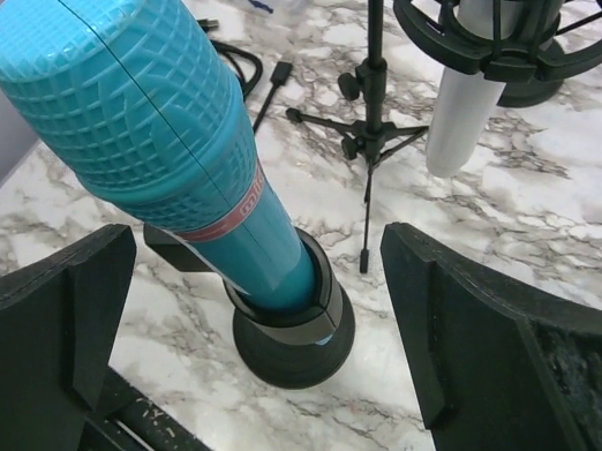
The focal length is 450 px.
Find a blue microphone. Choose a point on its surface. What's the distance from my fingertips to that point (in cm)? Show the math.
Where the fingertips would meet: pixel (256, 236), depth ~ 14.9 cm
Blue microphone: pixel (96, 52), depth ~ 7.6 cm
Forward = object depth - fingertip depth = 7.6 - 14.9 = -7.3 cm
Right of the fingertips ~ -2.4 cm
Down from the fingertips ~ -4.1 cm
Total distance = sqrt(forward**2 + right**2 + down**2) = sqrt((-7.3)**2 + (-2.4)**2 + (-4.1)**2) = 8.7 cm
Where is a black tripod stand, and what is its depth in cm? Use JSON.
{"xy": [366, 136], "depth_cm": 40.9}
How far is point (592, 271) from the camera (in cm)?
38.9
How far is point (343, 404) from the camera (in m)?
0.375
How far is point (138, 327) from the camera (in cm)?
43.6
